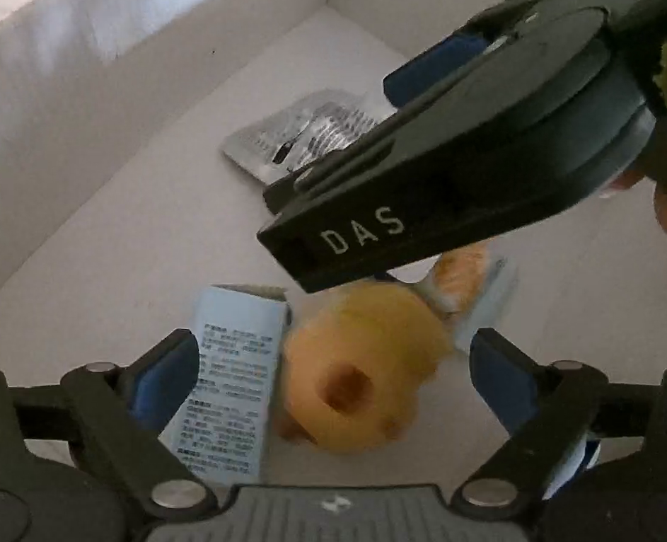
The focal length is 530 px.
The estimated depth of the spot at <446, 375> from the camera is 0.222 meters.
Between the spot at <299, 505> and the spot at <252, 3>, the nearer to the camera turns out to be the spot at <299, 505>.
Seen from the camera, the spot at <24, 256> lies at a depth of 0.204 meters.
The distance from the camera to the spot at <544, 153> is 0.072 meters.
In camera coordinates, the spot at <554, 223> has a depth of 0.257 meters.
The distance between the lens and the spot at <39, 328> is 0.199 meters.
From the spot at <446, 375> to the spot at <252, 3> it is 0.192 meters.
